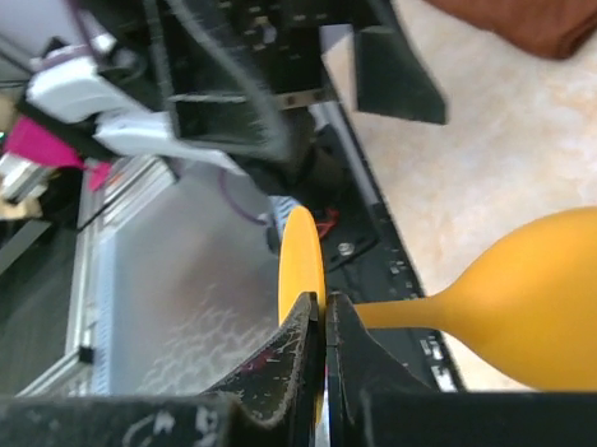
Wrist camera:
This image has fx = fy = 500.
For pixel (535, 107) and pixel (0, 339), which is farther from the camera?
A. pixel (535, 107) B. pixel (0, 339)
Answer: B. pixel (0, 339)
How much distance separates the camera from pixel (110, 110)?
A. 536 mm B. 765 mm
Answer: A. 536 mm
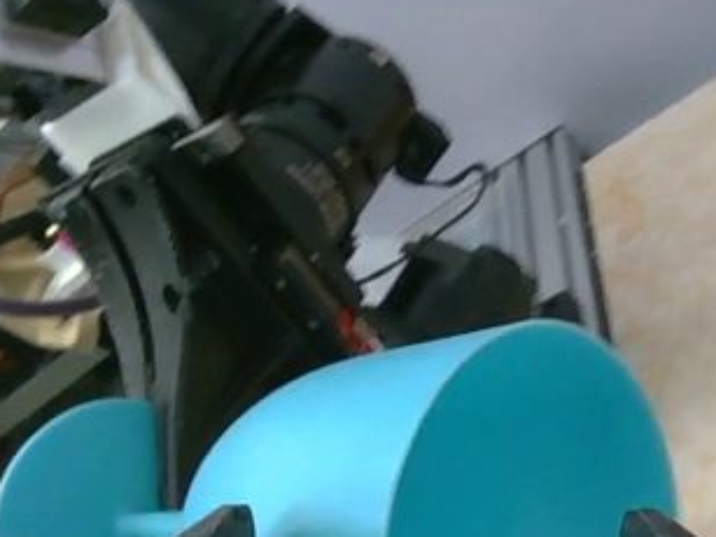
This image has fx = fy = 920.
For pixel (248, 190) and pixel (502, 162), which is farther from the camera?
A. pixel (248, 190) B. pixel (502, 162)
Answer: B. pixel (502, 162)
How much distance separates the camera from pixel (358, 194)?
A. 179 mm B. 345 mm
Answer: B. 345 mm
